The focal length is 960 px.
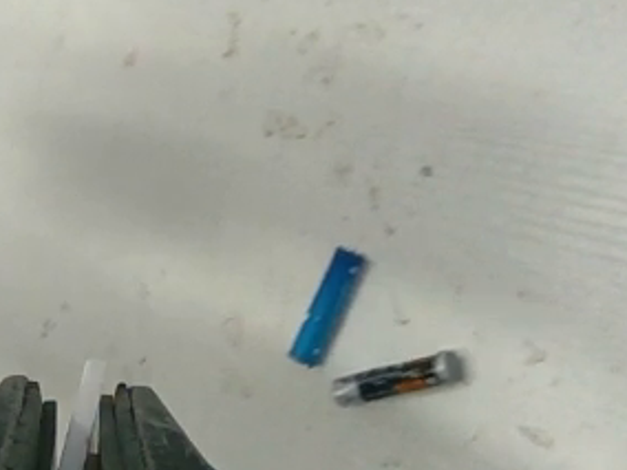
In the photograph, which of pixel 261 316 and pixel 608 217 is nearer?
pixel 608 217

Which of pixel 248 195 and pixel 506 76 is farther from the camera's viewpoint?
pixel 248 195

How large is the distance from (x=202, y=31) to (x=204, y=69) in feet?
0.058

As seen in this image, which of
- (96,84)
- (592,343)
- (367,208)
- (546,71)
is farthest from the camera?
(96,84)

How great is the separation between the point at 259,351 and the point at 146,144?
0.114 m

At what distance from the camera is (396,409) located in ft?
1.060

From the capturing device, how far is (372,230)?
34.2 centimetres

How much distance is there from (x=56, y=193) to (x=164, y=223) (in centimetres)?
7.9

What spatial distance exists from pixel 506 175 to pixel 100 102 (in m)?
0.206

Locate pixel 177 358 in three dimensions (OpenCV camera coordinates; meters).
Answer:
(-0.055, 0.050, 0.384)

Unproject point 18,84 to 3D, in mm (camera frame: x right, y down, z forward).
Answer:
(-153, -79, 487)

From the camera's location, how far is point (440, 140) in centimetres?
33.4

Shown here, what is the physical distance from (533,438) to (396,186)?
94 millimetres

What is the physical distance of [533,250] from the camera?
30.7 cm

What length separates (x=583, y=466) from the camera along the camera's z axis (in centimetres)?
28.6

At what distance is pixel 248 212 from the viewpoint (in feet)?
1.237

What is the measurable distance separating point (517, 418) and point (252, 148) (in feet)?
0.477

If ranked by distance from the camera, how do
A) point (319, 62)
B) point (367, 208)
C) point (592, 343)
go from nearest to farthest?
1. point (592, 343)
2. point (367, 208)
3. point (319, 62)

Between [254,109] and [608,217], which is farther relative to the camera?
[254,109]

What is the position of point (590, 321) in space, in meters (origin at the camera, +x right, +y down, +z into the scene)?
(0.076, 0.025, 0.294)

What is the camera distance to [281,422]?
34.9 cm

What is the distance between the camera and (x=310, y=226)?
0.357m

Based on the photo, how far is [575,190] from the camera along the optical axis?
30.4cm
